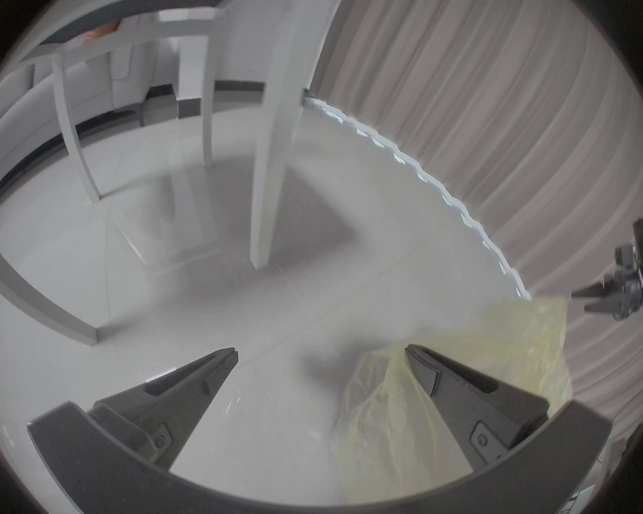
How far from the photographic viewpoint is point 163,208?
327 millimetres

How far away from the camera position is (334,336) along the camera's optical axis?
305mm

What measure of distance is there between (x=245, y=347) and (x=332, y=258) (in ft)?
0.81

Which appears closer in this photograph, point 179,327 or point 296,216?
point 179,327

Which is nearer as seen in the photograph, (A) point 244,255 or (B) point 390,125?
(A) point 244,255

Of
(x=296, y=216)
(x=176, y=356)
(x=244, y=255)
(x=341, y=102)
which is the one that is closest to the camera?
(x=176, y=356)

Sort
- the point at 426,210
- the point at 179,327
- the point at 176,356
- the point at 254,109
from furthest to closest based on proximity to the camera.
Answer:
the point at 254,109 > the point at 426,210 > the point at 179,327 > the point at 176,356

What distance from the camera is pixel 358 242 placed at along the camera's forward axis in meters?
0.46

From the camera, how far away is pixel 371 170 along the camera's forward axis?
2.566 feet

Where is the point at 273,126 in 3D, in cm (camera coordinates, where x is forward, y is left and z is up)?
(14.3, 4.3, 11.9)

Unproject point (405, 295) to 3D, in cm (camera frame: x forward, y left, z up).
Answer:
(41.3, -20.3, -9.3)

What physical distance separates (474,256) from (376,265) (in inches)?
24.55

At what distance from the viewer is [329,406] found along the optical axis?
0.23 meters

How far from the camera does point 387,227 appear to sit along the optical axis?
1.788 ft

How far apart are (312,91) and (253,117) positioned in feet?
3.69

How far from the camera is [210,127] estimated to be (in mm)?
360

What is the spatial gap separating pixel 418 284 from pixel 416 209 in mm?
403

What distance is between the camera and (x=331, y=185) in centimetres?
57.9

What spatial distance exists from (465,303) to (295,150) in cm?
81.9

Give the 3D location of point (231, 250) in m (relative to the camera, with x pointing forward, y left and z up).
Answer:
(0.331, 0.175, 0.013)

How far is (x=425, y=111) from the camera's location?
86.4 centimetres

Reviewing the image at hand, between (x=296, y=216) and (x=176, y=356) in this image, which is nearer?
(x=176, y=356)

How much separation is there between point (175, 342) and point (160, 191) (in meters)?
0.37
